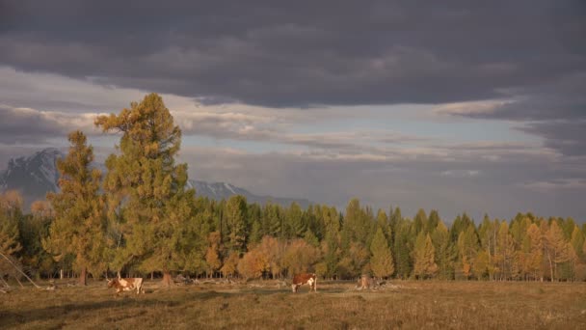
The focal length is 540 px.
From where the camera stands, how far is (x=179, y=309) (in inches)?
1079

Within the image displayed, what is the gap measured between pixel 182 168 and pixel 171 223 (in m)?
4.72

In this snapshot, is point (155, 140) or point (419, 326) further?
point (155, 140)

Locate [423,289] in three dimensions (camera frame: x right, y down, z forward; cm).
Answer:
(1267, 1211, 5197)

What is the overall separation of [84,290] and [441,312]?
1136 inches

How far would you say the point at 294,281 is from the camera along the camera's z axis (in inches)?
1794

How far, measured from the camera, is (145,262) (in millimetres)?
44625

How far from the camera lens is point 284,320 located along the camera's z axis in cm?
2308

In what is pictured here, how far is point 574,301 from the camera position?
118 ft

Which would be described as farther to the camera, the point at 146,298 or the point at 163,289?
the point at 163,289

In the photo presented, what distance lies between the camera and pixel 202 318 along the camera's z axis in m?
23.9

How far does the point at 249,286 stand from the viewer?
5447 cm

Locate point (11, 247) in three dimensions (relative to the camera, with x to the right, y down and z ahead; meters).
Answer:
(-38.42, 11.23, 73.00)

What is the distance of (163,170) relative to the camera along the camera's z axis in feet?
148

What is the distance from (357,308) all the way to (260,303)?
6108 mm

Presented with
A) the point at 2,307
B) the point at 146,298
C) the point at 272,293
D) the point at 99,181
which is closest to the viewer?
the point at 2,307

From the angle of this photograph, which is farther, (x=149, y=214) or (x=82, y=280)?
(x=82, y=280)

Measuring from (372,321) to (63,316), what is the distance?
46.4 ft

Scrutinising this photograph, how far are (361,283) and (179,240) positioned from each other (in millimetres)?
17270

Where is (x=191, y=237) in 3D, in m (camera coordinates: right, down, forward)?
(-8.68, 6.21, 45.75)

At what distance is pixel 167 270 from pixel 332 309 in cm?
2265

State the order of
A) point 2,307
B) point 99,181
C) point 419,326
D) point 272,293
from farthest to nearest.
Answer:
point 99,181
point 272,293
point 2,307
point 419,326

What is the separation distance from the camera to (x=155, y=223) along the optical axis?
44250mm
